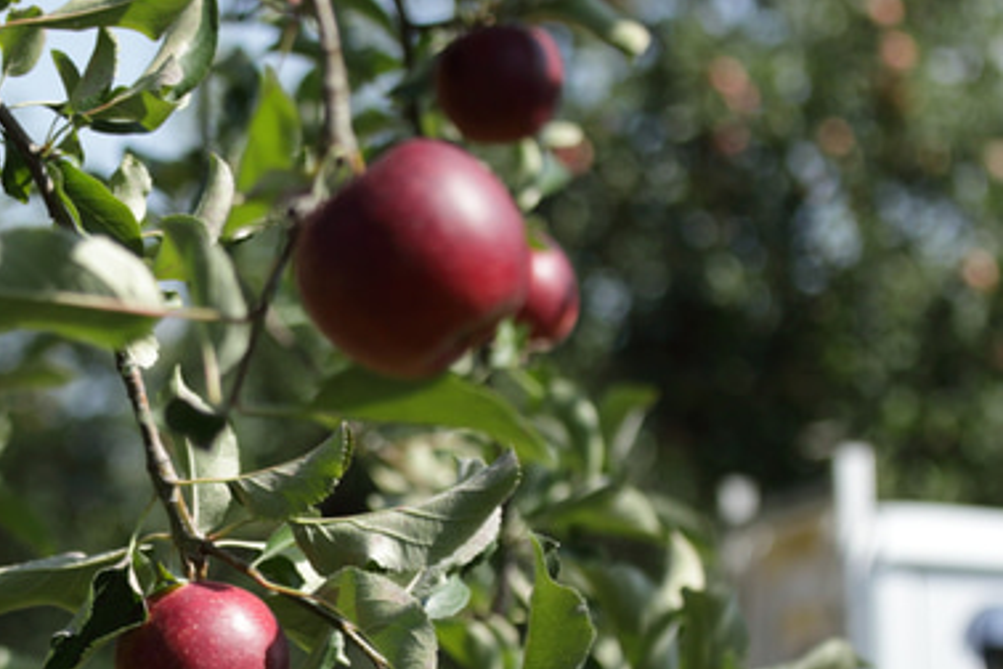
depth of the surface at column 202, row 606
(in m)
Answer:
1.043m
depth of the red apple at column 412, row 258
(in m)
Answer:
0.888m
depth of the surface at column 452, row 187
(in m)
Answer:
0.897m
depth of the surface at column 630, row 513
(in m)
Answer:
1.516m
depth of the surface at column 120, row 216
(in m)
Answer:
1.087m
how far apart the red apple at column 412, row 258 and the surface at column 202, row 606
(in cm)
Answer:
20.2cm
